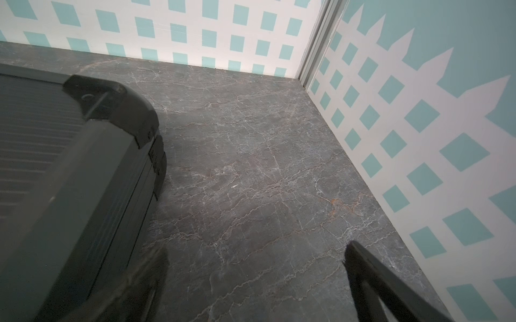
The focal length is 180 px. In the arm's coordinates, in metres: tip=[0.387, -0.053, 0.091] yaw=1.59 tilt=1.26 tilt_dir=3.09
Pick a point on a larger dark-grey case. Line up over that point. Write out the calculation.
Larger dark-grey case: pixel (42, 167)
Spot straight below the gripper: (235, 293)
Gap right in the image: about -0.107 m
Gap up in the image: about 0.024 m
Image right, in the arm's axes = (cos(yaw), sin(yaw)) = (cos(1.59), sin(1.59)) = (-0.019, 1.000)
Image up, in the arm's axes = (-sin(yaw), cos(yaw)) = (-1.000, -0.019)
Move = gap right * image right + gap up * image up = -0.107 * (-0.019, 1.000) + 0.024 * (-1.000, -0.019) = (-0.022, -0.107) m
New position = tip + move = (0.387, -0.053) + (-0.022, -0.107) = (0.365, -0.160) m
Length of the move = sqrt((-0.022)^2 + (-0.107)^2) = 0.109 m
Lined up to begin with (within 0.02 m)? 0.109 >= 0.02, so no
